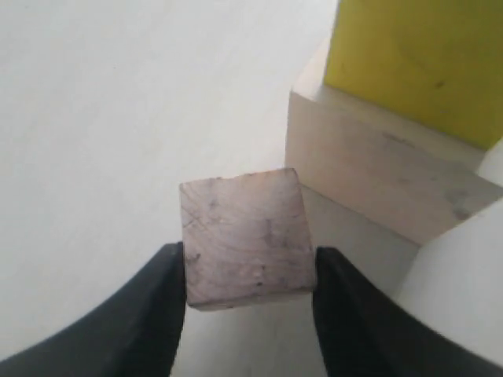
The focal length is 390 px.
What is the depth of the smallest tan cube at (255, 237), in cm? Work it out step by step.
Real span ≈ 3.7 cm
Edges: (184, 247), (309, 231)
Span in the image = √((309 − 184)² + (247 − 231)²) = 126 px
Distance from the camera = focal length × real span / span in the image = 390 × 3.7 / 126 = 11.5 cm
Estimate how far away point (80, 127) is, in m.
0.231
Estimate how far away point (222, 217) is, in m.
0.116
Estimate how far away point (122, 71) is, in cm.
24.5
